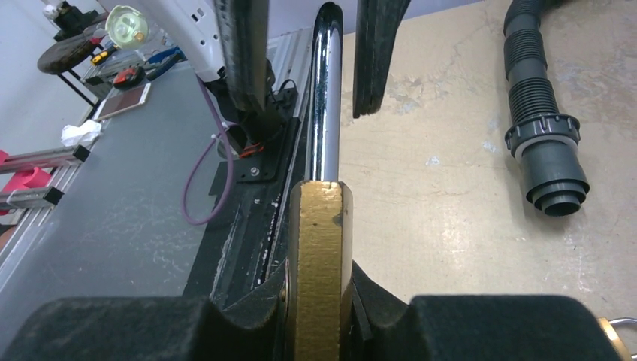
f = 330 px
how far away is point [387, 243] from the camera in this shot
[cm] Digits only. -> 38.2
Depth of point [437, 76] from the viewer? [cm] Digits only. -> 50.4
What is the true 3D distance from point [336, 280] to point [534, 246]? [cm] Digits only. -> 33.6
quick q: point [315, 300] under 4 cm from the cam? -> No.
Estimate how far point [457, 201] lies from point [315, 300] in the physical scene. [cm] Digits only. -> 35.2
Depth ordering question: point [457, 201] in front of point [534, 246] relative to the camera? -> No.
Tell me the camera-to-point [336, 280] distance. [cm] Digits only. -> 6.8
